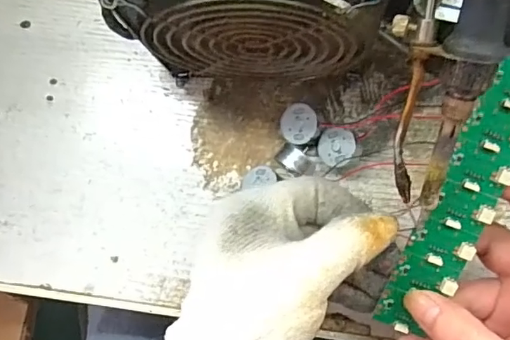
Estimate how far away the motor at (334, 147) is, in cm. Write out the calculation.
Opposite edges: (336, 127), (336, 167)
True size ≈ 2.4 cm
Size in pixels = 167 − 127 = 40 px
Focal length ≈ 500 px
Depth = focal length × true size ÷ size in pixels = 500 × 2.4 ÷ 40 = 30.0 cm
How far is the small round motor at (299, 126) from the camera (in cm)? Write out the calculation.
Opposite edges: (299, 103), (299, 145)
True size ≈ 2.6 cm
Size in pixels = 145 − 103 = 42 px
Depth = focal length × true size ÷ size in pixels = 500 × 2.6 ÷ 42 = 31.0 cm
